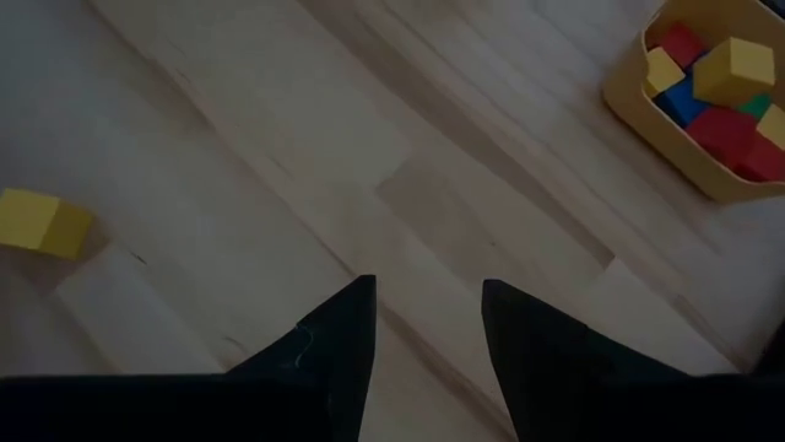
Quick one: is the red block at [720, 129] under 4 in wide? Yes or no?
Yes.

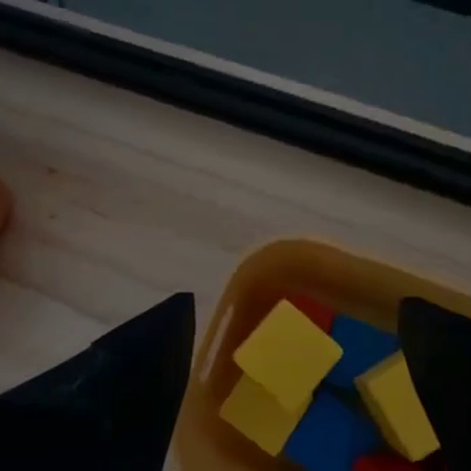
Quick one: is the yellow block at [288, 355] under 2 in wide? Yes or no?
Yes.

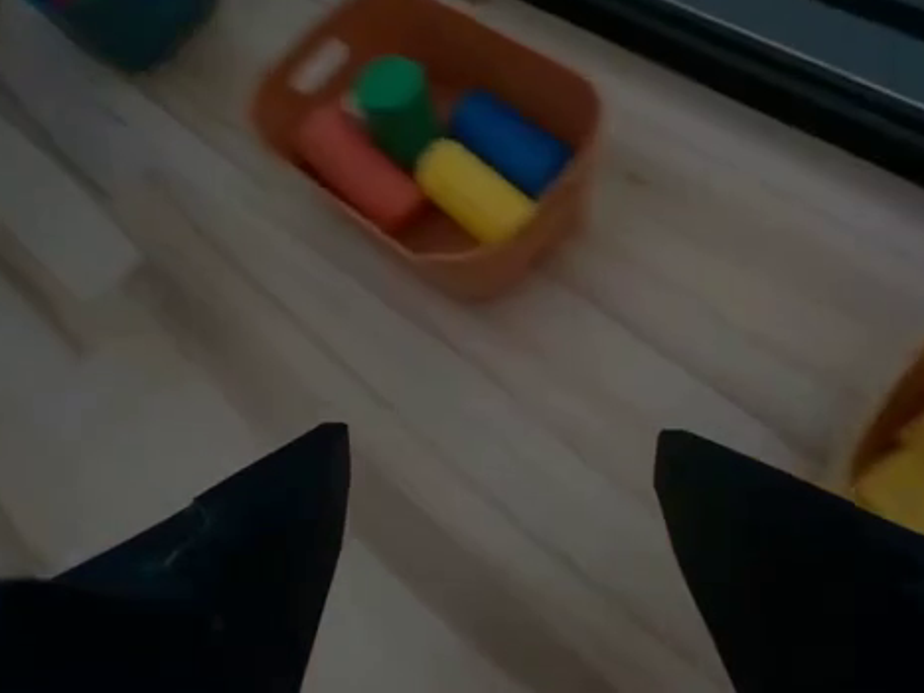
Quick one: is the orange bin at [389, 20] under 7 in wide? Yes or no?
Yes.

